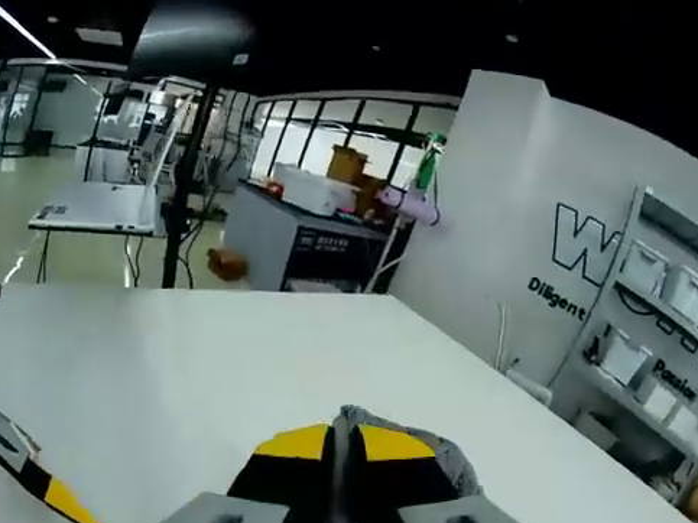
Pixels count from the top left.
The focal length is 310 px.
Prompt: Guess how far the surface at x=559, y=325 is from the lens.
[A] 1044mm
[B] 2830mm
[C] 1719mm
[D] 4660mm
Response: C

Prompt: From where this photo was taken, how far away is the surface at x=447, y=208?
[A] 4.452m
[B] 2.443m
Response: B

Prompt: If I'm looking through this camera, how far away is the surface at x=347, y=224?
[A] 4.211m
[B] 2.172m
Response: B

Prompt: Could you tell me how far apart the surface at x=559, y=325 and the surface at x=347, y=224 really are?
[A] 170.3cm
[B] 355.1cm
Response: A

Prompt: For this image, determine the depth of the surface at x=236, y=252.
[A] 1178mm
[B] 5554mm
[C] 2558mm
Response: C

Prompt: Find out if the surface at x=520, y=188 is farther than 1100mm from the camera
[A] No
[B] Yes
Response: B

